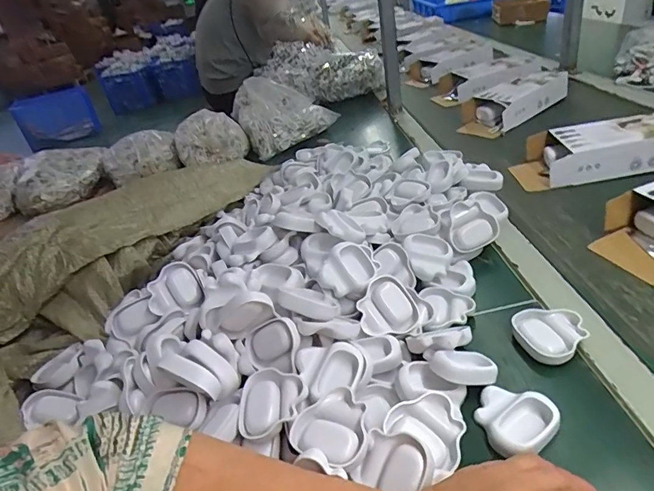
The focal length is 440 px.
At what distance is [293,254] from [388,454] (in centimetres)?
25.7

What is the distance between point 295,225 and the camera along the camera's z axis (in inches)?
20.17

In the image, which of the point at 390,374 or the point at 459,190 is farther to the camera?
the point at 459,190

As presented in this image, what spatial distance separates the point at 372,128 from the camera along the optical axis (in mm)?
1009

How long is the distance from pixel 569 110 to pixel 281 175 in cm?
61.1

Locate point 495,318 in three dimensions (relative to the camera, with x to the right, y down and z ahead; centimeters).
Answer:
(17.8, 7.7, 46.3)

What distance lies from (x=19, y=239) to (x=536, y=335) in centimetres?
62.2

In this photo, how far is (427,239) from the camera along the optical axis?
1.748 ft

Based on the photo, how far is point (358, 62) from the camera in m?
1.091

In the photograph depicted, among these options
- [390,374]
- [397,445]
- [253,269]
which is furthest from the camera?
[253,269]

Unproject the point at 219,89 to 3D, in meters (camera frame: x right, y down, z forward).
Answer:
(-0.393, -0.573, 1.609)

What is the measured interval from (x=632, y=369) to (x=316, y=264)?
1.029 ft

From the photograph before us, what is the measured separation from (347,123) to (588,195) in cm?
54.8

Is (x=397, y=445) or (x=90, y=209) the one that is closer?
(x=397, y=445)

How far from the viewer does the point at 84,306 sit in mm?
555

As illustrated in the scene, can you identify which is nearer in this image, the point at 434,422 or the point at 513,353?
the point at 434,422

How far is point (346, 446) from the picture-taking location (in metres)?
0.335

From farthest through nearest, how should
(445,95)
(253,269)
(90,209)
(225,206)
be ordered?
1. (445,95)
2. (225,206)
3. (90,209)
4. (253,269)

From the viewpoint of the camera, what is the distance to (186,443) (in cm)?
31.1

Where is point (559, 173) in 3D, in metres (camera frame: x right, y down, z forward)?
(0.334, -0.103, 0.630)

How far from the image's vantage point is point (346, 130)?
3.267 feet

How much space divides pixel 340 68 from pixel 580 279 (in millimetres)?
833

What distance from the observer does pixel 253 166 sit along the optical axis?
796mm
